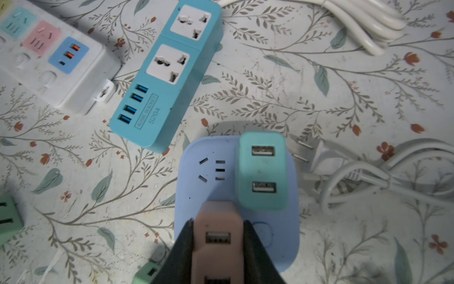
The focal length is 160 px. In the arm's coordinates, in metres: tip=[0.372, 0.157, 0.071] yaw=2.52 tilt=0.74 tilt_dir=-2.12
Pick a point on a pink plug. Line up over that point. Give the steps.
Pink plug: pixel (217, 235)
Spot straight below the gripper: (216, 229)
Offset right in the image ≈ 0.002 m
Offset up in the image ≈ 0.001 m
Image right, in the arm's axes = (cos(yaw), sin(yaw)) = (cos(2.52), sin(2.52)) = (-0.813, 0.582)
Image up, in the arm's axes = (-sin(yaw), cos(yaw)) = (-0.582, -0.813)
Move = offset right * image right + offset up * image up = 0.002 * (-0.813, 0.582) + 0.001 * (-0.582, -0.813) = (-0.002, 0.000) m
Goal = tip + move = (0.372, 0.157) + (-0.002, 0.000) = (0.370, 0.157) m
Length of the move = sqrt((-0.002)^2 + 0.000^2) = 0.002 m
Already lined up (within 0.02 m)? 0.002 < 0.02, so yes
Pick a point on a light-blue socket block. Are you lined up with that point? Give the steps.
Light-blue socket block: pixel (211, 172)
Spot straight below the gripper: (216, 229)
Offset right in the image ≈ -0.007 m
Offset up in the image ≈ 0.033 m
Image right, in the arm's axes = (cos(yaw), sin(yaw)) = (cos(2.52), sin(2.52)) = (-0.813, 0.582)
Image up, in the arm's axes = (-sin(yaw), cos(yaw)) = (-0.582, -0.813)
Move = offset right * image right + offset up * image up = -0.007 * (-0.813, 0.582) + 0.033 * (-0.582, -0.813) = (-0.014, -0.031) m
Goal = tip + move = (0.372, 0.157) + (-0.014, -0.031) = (0.358, 0.126) m
Length of the move = sqrt((-0.014)^2 + (-0.031)^2) = 0.034 m
Lined up (within 0.02 m)? 0.034 >= 0.02, so no
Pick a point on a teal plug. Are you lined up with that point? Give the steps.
Teal plug: pixel (262, 172)
Spot straight below the gripper: (216, 229)
Offset right in the image ≈ 0.026 m
Offset up in the image ≈ 0.029 m
Image right, in the arm's axes = (cos(yaw), sin(yaw)) = (cos(2.52), sin(2.52)) = (-0.813, 0.582)
Image up, in the arm's axes = (-sin(yaw), cos(yaw)) = (-0.582, -0.813)
Move = offset right * image right + offset up * image up = 0.026 * (-0.813, 0.582) + 0.029 * (-0.582, -0.813) = (-0.038, -0.008) m
Goal = tip + move = (0.372, 0.157) + (-0.038, -0.008) = (0.334, 0.149) m
Length of the move = sqrt((-0.038)^2 + (-0.008)^2) = 0.039 m
Lined up (within 0.02 m)? 0.039 >= 0.02, so no
